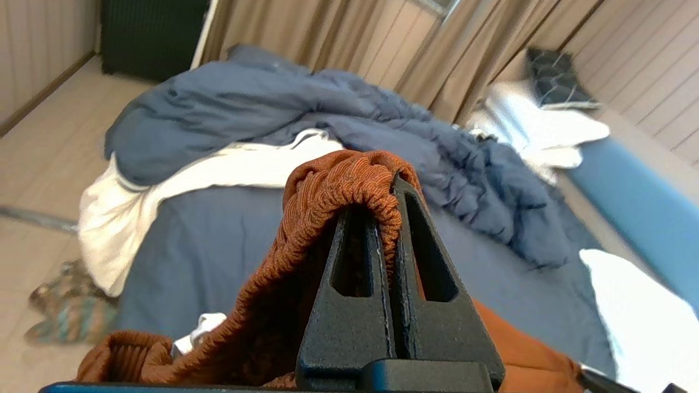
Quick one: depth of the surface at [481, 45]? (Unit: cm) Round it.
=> About 215 centimetres.
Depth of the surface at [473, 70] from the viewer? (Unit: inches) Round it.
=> About 88 inches.
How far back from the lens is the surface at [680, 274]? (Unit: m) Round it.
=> About 1.44 metres.
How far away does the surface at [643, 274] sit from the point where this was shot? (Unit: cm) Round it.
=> About 142 centimetres.
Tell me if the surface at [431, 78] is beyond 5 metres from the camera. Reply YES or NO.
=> NO.
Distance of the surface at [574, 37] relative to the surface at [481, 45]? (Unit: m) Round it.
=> About 0.59 metres.
